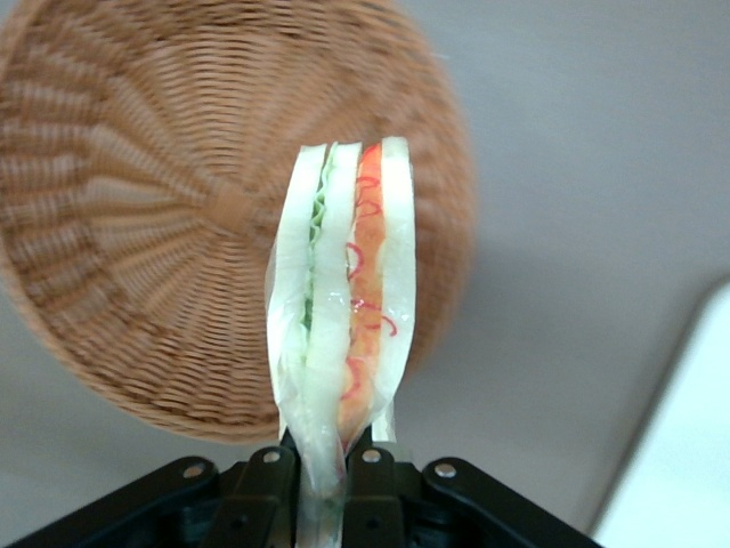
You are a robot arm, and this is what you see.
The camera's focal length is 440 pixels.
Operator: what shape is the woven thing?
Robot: round, like a shallow bowl
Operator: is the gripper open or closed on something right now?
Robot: It's closed on the clear wrapper at the end of the sandwich.
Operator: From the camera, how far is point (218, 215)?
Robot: 0.293 meters
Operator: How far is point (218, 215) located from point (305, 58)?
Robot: 0.112 meters
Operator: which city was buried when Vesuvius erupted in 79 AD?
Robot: Pompeii was buried, along with nearby towns such as Herculaneum.
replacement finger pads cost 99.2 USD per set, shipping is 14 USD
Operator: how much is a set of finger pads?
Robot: 99.2 USD
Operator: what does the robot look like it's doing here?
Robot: It's holding a wrapped sandwich over a wicker basket, probably to place it or having just picked it up.
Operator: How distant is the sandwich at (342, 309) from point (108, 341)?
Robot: 0.236 meters
